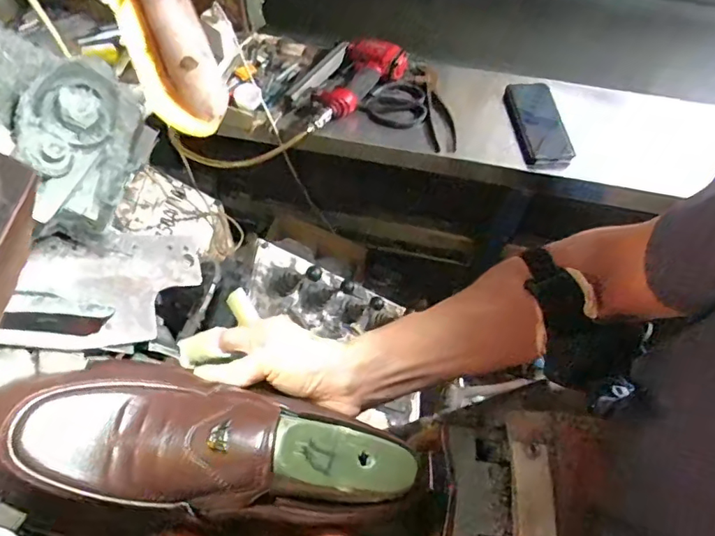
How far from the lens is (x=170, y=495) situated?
1.036 ft

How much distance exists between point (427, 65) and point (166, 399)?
861 millimetres

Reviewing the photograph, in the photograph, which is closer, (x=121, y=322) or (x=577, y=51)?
(x=121, y=322)

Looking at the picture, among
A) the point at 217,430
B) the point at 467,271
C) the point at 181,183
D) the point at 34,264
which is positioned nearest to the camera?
the point at 217,430

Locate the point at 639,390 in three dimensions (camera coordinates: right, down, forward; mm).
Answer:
(247, 107, 456)

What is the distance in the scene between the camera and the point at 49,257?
0.377 metres

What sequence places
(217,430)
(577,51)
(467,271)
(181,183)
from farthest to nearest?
(467,271), (577,51), (181,183), (217,430)

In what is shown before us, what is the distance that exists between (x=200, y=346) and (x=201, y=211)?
61.6 cm

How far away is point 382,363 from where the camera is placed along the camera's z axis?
411 mm

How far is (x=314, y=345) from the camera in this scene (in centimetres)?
42.1

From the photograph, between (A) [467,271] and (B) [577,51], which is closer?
(B) [577,51]

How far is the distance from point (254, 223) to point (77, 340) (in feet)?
3.921

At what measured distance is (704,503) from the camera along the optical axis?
1.332 feet

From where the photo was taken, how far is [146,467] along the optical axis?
1.043 feet

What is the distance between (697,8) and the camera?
1.116m

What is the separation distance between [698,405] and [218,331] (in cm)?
41.4

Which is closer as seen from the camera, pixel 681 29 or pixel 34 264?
pixel 34 264

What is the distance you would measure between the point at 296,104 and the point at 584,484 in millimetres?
759

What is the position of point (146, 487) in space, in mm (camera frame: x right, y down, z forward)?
(-128, 133, 315)

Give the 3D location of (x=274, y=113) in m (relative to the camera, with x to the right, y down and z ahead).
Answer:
(-0.149, -0.279, 0.939)

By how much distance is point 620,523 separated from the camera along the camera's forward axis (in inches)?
16.49

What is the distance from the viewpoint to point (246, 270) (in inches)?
30.24

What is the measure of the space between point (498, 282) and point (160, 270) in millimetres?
288
